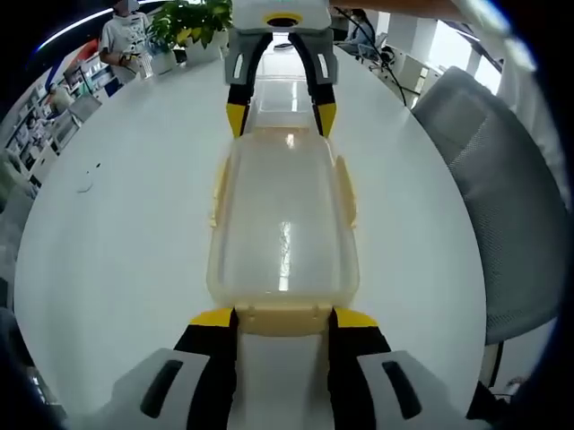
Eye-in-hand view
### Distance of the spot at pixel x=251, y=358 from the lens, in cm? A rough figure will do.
11

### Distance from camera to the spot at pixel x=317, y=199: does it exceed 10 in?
no

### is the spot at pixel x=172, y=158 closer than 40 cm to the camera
yes

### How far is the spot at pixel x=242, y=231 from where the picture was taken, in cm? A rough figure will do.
14

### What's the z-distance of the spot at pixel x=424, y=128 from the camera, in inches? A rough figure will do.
10

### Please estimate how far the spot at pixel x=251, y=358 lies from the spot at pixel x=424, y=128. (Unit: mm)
428

